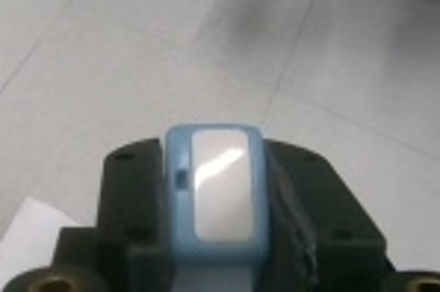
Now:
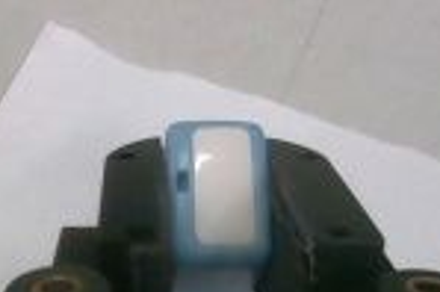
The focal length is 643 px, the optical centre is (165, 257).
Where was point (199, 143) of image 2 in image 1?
moved
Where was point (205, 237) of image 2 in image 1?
moved
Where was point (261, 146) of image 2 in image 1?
on the gripper
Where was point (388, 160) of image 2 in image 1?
out of view
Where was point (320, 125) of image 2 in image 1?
hidden
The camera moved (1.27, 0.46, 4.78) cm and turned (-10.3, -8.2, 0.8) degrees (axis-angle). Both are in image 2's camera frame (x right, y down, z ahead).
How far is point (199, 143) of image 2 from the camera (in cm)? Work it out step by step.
In image 1: it moved, so can't triangulate
Depth by eye: about 10.5 cm
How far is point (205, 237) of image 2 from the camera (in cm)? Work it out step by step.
In image 1: it moved, so can't triangulate
Depth by eye: about 10.0 cm
